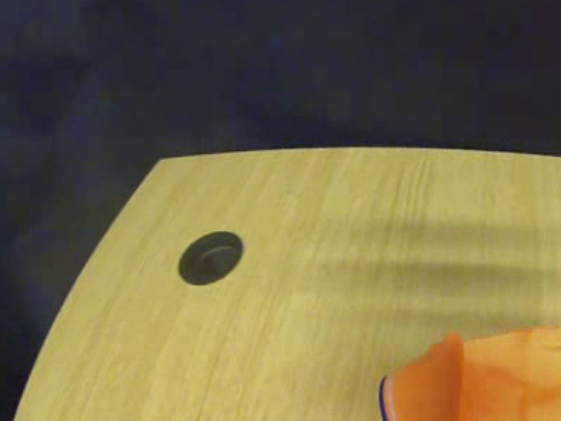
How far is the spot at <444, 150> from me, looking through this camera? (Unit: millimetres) 391 mm
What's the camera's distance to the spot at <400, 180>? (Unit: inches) 14.8 in
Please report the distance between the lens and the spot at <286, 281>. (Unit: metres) 0.327 m
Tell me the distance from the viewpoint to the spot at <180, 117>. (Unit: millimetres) 491 mm
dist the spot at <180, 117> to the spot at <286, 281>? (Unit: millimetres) 268 mm
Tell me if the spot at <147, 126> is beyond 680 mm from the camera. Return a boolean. False
